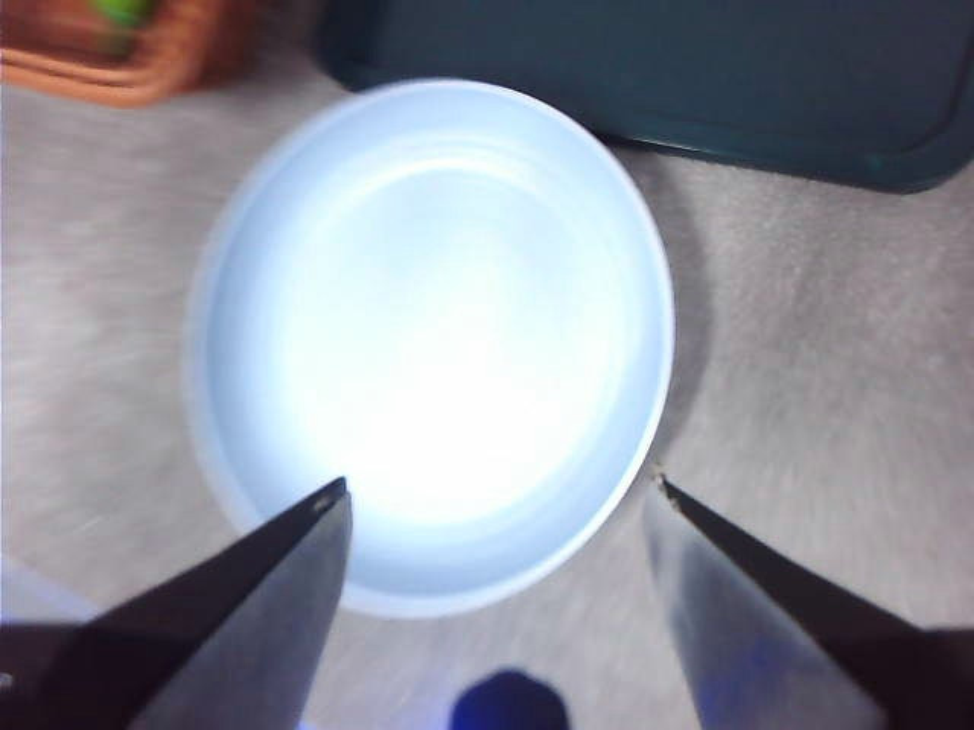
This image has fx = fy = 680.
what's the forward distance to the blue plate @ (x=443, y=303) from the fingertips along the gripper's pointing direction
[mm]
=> 156 mm.
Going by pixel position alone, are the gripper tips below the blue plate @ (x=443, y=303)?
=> Yes.
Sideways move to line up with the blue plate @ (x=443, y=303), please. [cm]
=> Left 2 cm.
